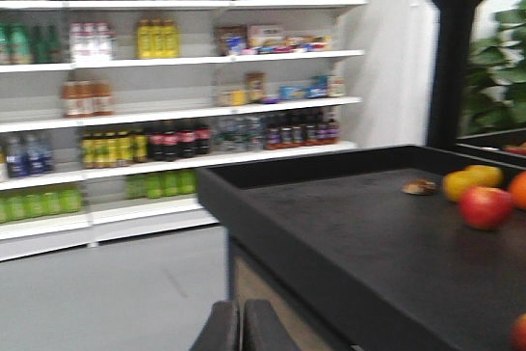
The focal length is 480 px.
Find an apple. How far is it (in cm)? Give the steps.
Pixel: (485, 206)
Edge pixels: (486, 187), (486, 229)
Apparent size = 229 - 187 = 42 px
Real size ≈ 8.4 cm
Depth = focal length · real size / apparent size = 480 · 8.4 / 42 = 96.0 cm
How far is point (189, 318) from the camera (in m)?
1.955
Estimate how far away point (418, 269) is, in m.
0.802
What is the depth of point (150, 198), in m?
3.030
